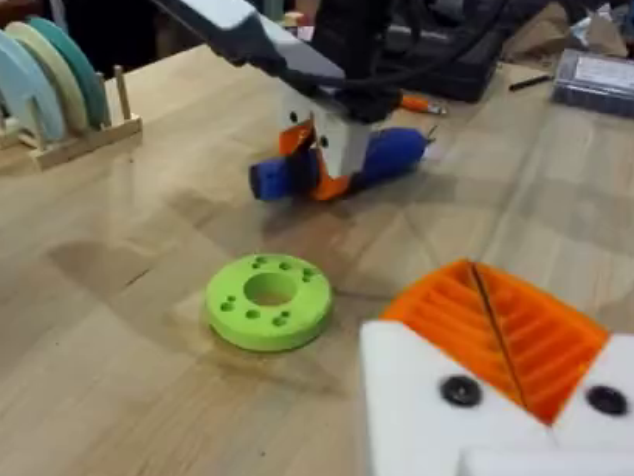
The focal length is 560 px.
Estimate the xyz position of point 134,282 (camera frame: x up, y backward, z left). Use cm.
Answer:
(-3.4, -43.4, 13.9)

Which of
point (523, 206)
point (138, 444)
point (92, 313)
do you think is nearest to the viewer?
point (138, 444)

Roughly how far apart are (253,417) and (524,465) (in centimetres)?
27.1

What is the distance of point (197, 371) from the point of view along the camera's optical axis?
0.36 metres

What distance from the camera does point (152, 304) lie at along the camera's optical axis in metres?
0.41

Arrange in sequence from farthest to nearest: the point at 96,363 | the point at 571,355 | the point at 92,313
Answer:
the point at 92,313 > the point at 96,363 > the point at 571,355

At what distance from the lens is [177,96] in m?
0.74

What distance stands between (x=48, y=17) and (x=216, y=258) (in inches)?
109.95

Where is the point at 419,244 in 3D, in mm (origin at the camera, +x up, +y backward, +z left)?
(-6, -494, -90)

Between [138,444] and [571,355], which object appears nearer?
[571,355]

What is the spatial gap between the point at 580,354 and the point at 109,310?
34.9 cm

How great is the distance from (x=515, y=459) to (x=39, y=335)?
1.214 feet

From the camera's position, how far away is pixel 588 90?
767 mm

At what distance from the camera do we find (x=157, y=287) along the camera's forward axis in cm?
43.0

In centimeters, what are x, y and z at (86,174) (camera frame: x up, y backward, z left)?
(6.2, -56.5, 22.6)

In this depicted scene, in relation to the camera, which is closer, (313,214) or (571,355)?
(571,355)

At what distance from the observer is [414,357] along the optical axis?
123 millimetres

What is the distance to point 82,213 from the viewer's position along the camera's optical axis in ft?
1.67

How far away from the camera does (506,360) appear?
0.13 m

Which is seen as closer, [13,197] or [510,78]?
[13,197]

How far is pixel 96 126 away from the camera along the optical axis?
24.01 inches

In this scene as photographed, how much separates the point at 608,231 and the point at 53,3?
282.9cm
